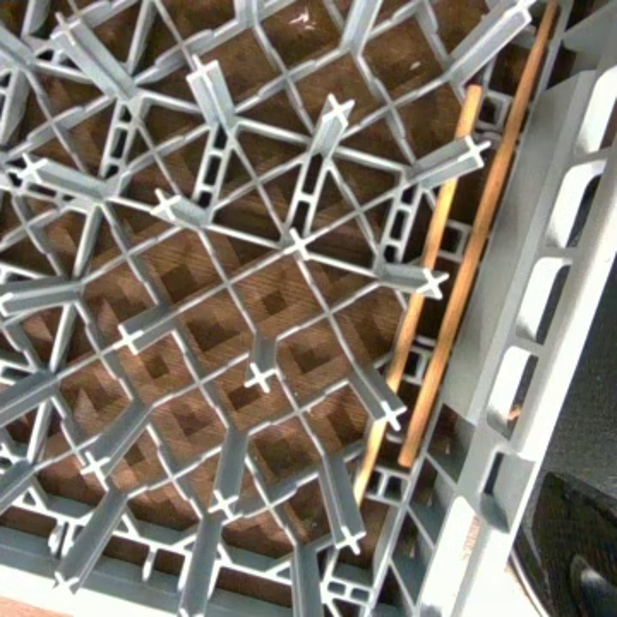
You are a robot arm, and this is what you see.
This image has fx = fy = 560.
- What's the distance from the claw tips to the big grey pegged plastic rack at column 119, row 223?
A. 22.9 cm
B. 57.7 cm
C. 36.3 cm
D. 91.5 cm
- A.
